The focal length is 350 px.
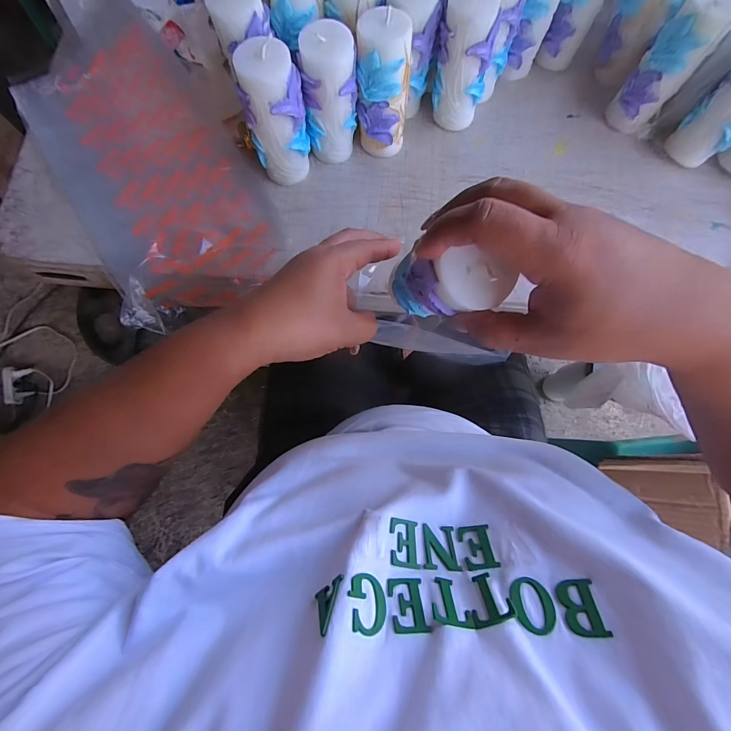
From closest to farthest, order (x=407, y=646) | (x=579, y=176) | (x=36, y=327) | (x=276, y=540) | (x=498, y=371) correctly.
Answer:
(x=407, y=646) → (x=276, y=540) → (x=579, y=176) → (x=498, y=371) → (x=36, y=327)

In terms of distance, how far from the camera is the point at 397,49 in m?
0.30

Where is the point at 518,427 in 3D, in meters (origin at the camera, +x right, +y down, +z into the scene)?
(0.194, 0.079, 0.443)

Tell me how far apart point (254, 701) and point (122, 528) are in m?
0.15

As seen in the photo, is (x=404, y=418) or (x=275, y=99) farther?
(x=404, y=418)

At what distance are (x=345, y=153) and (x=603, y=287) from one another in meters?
0.34

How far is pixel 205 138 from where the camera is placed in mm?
385

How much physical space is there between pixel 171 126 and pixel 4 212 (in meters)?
0.20

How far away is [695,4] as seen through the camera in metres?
0.31

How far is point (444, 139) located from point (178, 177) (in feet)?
0.97

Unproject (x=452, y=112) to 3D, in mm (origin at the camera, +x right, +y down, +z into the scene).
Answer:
(95, -274, 380)

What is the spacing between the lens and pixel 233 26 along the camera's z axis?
0.30 metres

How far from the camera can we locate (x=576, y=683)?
13.4cm

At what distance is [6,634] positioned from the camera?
152 mm

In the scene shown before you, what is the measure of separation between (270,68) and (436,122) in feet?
0.66

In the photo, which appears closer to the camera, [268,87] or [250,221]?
[268,87]

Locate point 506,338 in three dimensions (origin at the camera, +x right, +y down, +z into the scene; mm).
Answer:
(74, -14, 184)

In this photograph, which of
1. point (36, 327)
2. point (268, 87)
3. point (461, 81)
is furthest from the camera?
point (36, 327)

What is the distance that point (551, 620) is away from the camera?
154mm

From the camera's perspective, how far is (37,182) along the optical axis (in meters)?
0.38

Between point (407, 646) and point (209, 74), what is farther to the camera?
point (209, 74)

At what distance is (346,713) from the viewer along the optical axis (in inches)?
4.87

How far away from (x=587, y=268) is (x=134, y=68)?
0.51 meters
